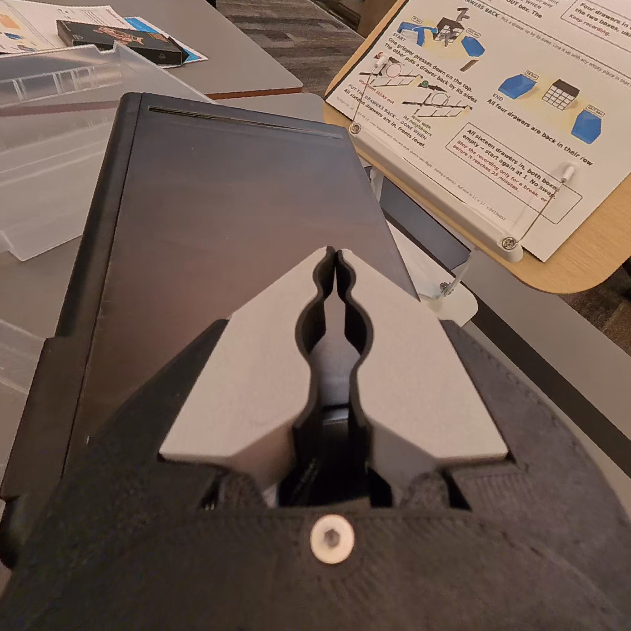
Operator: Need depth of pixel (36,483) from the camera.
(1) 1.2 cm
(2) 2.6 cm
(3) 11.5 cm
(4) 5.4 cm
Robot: 3
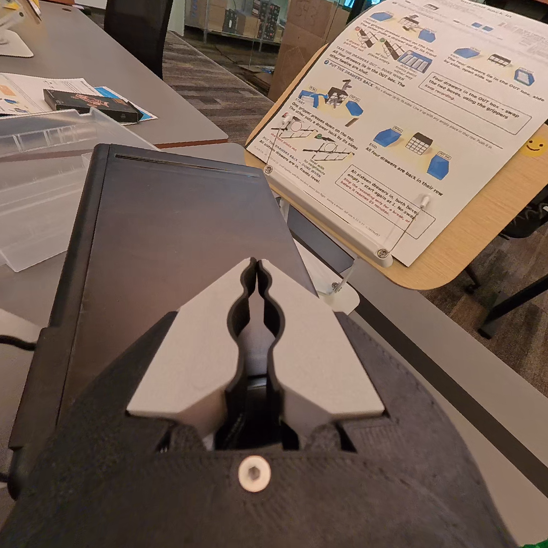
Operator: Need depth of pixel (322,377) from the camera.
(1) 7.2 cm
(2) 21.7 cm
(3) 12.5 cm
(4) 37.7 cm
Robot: 1
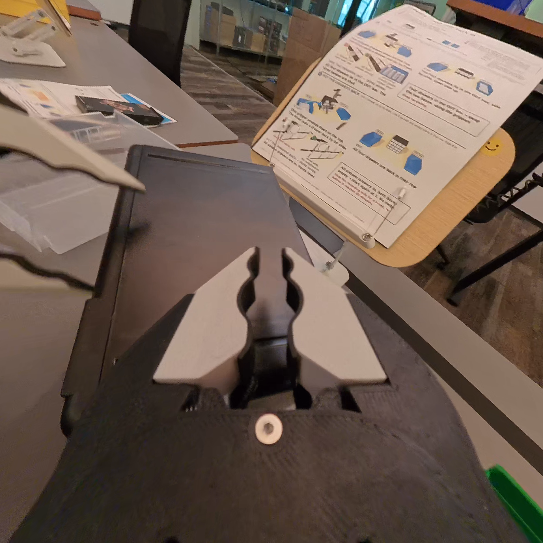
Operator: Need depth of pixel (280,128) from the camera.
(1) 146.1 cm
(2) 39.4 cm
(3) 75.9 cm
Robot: 2
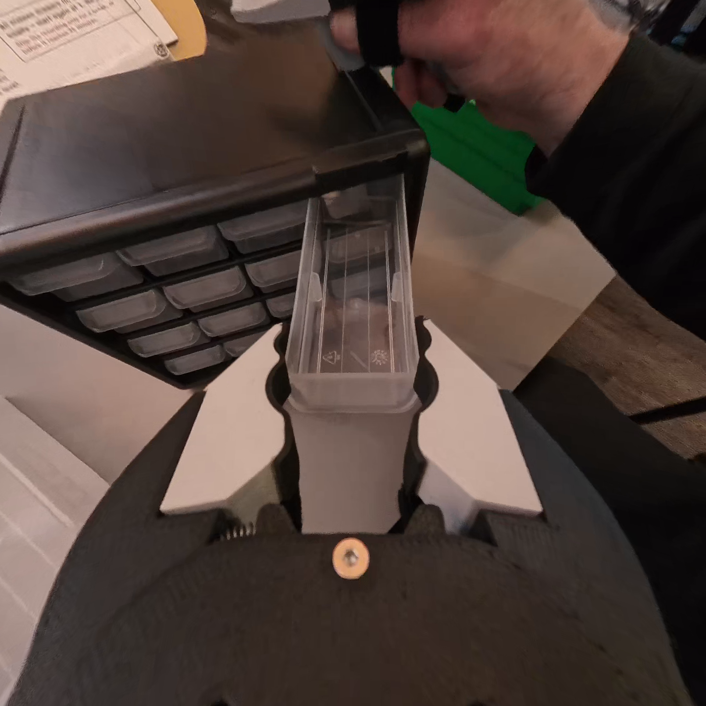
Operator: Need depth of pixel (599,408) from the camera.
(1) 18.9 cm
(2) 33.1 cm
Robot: 2
